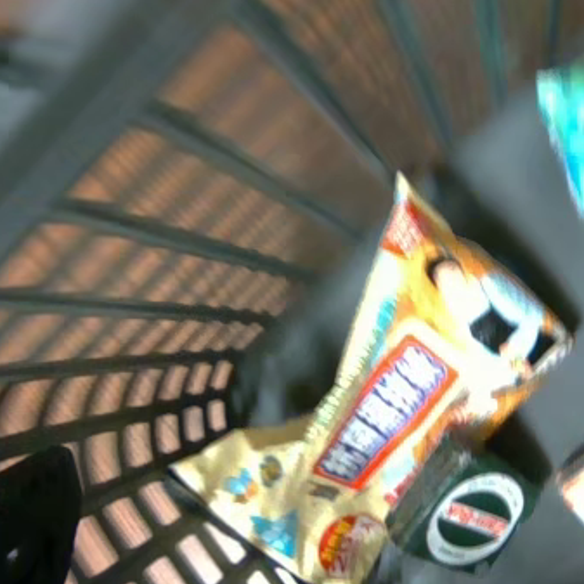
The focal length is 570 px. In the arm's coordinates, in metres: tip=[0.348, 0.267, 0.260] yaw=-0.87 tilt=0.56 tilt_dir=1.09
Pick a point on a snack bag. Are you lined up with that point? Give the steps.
Snack bag: pixel (454, 342)
Spot straight below the gripper: (432, 370)
Error right in the image ≈ 0.011 m
Error up in the image ≈ 0.015 m
Image right, in the arm's axes = (cos(yaw), sin(yaw)) = (cos(-0.87), sin(-0.87)) = (0.645, -0.764)
Image up, in the arm's axes = (-sin(yaw), cos(yaw)) = (0.764, 0.645)
Move = error right × image right + error up × image up = 0.011 × (0.645, -0.764) + 0.015 × (0.764, 0.645) = (0.019, 0.001) m
Target = tip + move = (0.348, 0.267) + (0.019, 0.001) = (0.367, 0.268) m
Distance to move = √(0.019² + 0.001²) = 0.019 m
Lined up (within 0.02 m)? 0.019 < 0.02, so yes
